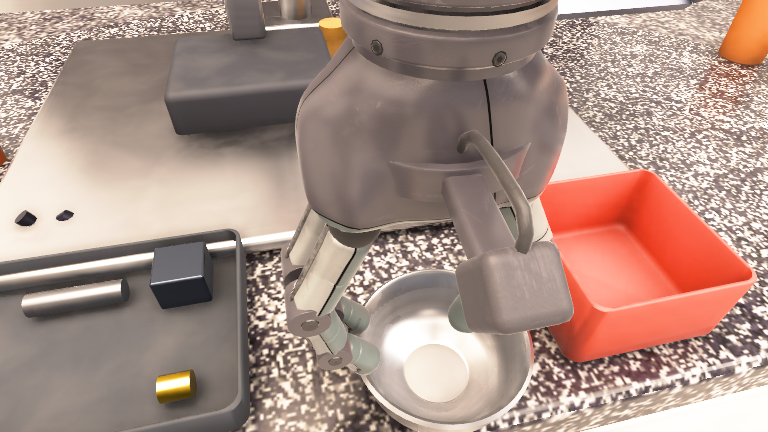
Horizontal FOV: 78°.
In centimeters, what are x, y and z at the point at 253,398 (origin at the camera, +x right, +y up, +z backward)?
(-7.8, -10.9, -28.3)

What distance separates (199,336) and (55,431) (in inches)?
3.47

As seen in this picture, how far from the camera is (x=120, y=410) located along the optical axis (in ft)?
0.90

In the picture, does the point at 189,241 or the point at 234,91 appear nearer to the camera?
the point at 189,241

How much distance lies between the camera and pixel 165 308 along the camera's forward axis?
32.1 cm

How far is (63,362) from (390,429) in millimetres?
208

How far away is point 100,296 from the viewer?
315mm

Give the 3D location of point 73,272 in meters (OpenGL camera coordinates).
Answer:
(-0.218, -0.040, -0.332)

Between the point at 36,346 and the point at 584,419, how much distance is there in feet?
1.15

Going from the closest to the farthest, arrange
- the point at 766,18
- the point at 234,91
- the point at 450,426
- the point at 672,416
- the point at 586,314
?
the point at 450,426
the point at 586,314
the point at 672,416
the point at 234,91
the point at 766,18

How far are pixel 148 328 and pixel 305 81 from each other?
25.2 cm

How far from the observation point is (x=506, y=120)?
0.429ft

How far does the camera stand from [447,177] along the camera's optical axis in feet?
0.44

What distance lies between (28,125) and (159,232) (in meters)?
0.26

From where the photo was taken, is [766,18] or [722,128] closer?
[722,128]

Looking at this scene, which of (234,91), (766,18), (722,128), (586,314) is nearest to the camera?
(586,314)

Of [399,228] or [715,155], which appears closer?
[399,228]

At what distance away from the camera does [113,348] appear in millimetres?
303

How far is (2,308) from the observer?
0.32 meters

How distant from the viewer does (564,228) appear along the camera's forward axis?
0.38m

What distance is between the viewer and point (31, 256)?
13.28 inches

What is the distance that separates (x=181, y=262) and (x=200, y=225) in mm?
51

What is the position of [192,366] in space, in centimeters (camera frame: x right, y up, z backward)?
(-11.9, -9.4, -29.4)
